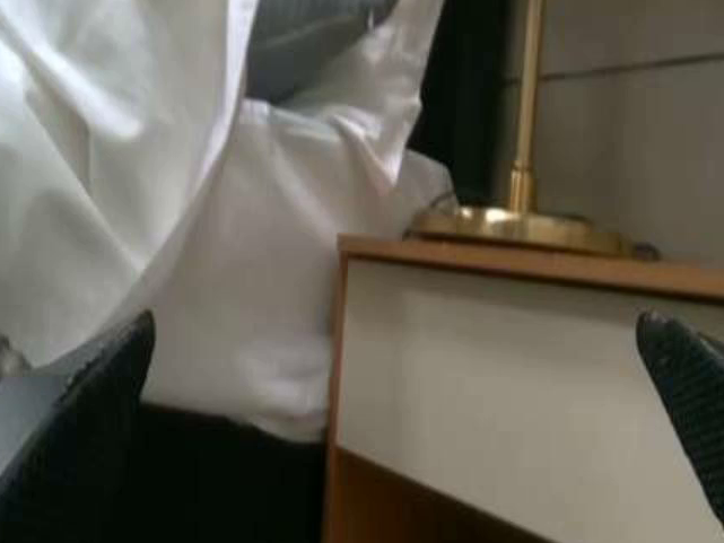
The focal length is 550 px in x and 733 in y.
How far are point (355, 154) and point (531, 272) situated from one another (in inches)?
9.82

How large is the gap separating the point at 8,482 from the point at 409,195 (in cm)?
64.0

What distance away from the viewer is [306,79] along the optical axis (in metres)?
0.657

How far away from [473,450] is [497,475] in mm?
28

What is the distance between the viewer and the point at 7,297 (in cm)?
32.8

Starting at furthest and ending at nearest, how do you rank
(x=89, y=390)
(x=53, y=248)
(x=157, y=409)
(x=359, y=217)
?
(x=359, y=217)
(x=157, y=409)
(x=53, y=248)
(x=89, y=390)

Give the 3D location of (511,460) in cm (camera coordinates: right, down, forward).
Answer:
(13.4, 12.8, 49.1)

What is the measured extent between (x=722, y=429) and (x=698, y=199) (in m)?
0.681

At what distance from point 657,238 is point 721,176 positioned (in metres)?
0.085

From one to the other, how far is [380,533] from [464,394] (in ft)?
0.653

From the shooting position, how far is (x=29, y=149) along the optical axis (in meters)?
0.332

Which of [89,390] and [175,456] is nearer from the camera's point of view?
[89,390]

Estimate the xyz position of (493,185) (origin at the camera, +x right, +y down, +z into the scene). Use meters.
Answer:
(0.194, -0.095, 0.827)

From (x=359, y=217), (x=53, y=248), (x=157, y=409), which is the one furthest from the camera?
(x=359, y=217)

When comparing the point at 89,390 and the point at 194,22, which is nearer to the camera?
the point at 89,390

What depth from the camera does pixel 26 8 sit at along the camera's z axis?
0.348m

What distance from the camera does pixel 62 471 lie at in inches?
3.26

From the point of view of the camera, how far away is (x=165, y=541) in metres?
0.477

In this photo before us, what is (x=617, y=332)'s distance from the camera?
0.439 m

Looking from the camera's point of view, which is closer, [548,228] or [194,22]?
[194,22]

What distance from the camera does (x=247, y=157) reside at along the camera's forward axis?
21.48 inches

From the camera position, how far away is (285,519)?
58.4cm

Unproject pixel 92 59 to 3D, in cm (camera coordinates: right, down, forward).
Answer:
(-17.6, -10.4, 35.9)
